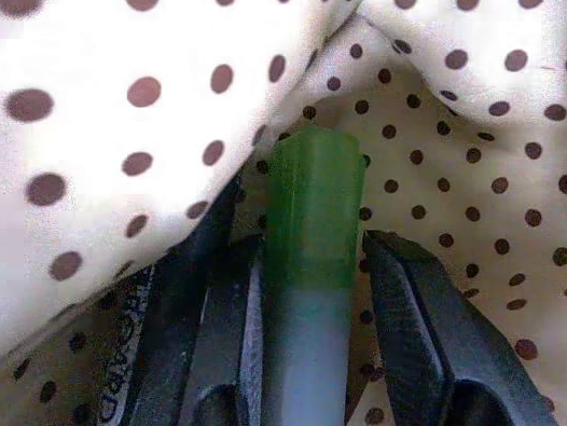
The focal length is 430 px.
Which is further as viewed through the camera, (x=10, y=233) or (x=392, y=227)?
(x=392, y=227)

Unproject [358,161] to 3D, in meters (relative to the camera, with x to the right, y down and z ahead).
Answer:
(0.017, -0.012, 0.094)

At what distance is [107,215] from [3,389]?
0.044m

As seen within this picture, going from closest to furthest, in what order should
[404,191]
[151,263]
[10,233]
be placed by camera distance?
[10,233] → [151,263] → [404,191]

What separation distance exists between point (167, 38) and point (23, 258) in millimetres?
34

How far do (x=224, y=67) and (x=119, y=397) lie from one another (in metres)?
0.062

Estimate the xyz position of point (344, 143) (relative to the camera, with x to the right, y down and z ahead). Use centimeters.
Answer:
(1.3, -1.5, 9.2)

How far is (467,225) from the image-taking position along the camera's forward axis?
100mm

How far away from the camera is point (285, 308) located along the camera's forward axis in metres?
0.092

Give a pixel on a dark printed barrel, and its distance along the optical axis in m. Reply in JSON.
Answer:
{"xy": [125, 375], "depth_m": 0.075}

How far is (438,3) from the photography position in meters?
0.079

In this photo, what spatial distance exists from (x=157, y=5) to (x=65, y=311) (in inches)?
1.93

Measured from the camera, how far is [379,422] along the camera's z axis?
0.092m

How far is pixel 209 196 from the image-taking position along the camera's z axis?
77 mm

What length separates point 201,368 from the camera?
61 mm

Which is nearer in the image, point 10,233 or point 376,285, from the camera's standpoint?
point 10,233

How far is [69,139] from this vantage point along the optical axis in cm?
5.4

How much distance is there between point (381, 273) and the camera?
9.1 centimetres

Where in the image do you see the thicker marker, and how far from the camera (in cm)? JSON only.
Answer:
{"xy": [312, 221], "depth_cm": 9.2}
